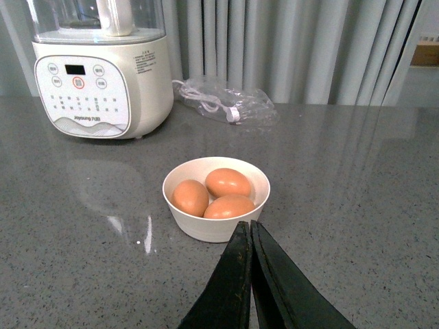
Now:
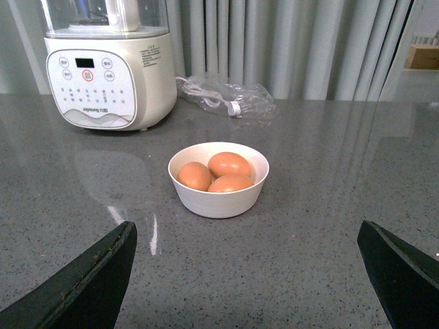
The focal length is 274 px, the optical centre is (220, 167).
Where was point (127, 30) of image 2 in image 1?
[121, 34]
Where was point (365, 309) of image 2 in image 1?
out of view
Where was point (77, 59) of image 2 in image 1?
[67, 66]
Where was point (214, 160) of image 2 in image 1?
[211, 177]
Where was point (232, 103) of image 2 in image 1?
[231, 109]
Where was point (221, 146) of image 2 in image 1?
[219, 161]
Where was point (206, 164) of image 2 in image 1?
[203, 181]
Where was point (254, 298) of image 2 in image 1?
out of view
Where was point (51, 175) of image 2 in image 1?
[40, 190]
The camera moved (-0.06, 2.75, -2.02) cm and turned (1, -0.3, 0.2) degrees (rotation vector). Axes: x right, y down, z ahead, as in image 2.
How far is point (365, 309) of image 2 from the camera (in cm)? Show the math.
Match in image 1: out of view, so can't triangulate
Depth by eye ≈ 21.9 cm
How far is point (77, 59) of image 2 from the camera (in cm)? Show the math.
Match in image 1: (67, 66)
Lens distortion: small
Without the rotation = (67, 66) rotated by (-1, 0.3, -0.2) degrees = (69, 72)
Shift in y = 72 − 59 = 13 px
Pixels from centre = 72 − 167 = -95 px
Depth = (focal length × move down − pixels from centre × move ahead) ÷ shift = (274 × 2.75 − (-95) × (-2.02)) ÷ 13 = (753.5 − 191.9) ÷ 13 = 561.6 ÷ 13 = 43.2 cm
